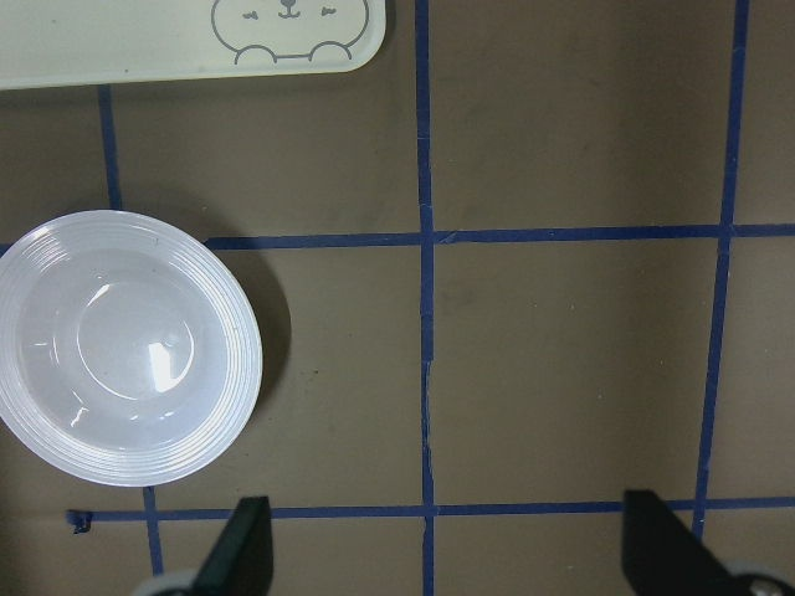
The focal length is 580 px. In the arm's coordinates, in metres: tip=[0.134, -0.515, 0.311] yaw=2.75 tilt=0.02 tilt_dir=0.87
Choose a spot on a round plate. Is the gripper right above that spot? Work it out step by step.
Round plate: at (123, 363)
Where the gripper would land: (418, 317)
Error right in the picture ≈ -0.245 m
Error up in the picture ≈ -0.034 m
Picture right, in the arm's axes = (cos(yaw), sin(yaw)) = (cos(2.75), sin(2.75)) = (-0.924, 0.382)
Picture up, in the arm's axes = (-sin(yaw), cos(yaw)) = (-0.382, -0.924)
Move = error right × picture right + error up × picture up = -0.245 × (-0.924, 0.382) + (-0.034) × (-0.382, -0.924) = (0.239, -0.062) m
Target = tip + move = (0.134, -0.515) + (0.239, -0.062) = (0.373, -0.577) m
Length of the move = √(0.239² + (-0.062)²) = 0.247 m
Lined up (within 0.02 m)? 0.247 ≥ 0.02, so no
